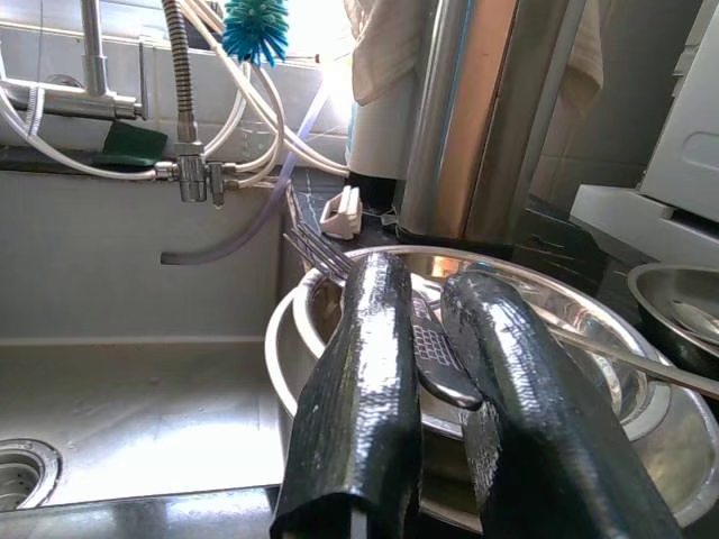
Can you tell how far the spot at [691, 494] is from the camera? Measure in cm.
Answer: approximately 13.3 centimetres
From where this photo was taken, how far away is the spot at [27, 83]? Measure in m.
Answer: approximately 0.460 metres
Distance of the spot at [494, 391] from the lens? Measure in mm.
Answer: approximately 63 millimetres
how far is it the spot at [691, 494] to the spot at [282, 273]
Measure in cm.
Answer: approximately 48.4 centimetres
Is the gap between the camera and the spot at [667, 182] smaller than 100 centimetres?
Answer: yes
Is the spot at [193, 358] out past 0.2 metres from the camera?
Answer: yes
